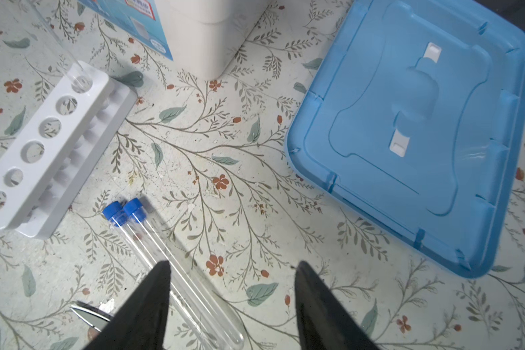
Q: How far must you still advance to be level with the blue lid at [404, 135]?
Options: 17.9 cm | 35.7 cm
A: 17.9 cm
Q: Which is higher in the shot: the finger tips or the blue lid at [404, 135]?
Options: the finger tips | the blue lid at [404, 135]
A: the blue lid at [404, 135]
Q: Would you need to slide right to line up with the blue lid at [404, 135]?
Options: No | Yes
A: Yes
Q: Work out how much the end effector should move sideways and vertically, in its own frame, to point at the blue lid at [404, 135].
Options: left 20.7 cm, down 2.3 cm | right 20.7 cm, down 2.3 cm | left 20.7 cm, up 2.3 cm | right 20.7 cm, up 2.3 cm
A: right 20.7 cm, down 2.3 cm
